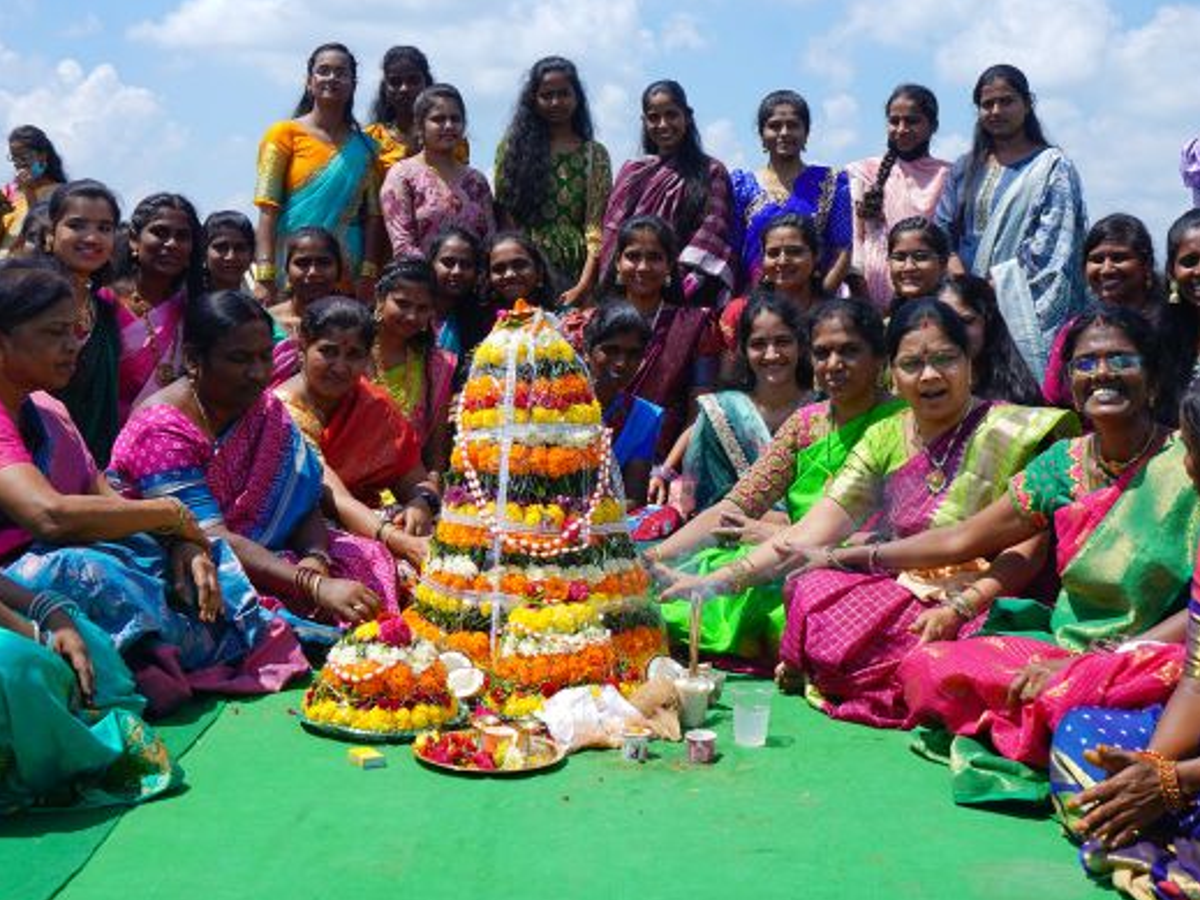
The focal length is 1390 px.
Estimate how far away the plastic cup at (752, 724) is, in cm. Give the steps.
Edge pixels: (752, 695), (752, 749)
Real size ≈ 19.3 cm
Size in the image = 749 − 695 = 54 px
Depth = focal length × real size / size in the image = 1390 × 19.3 / 54 = 496.8 cm
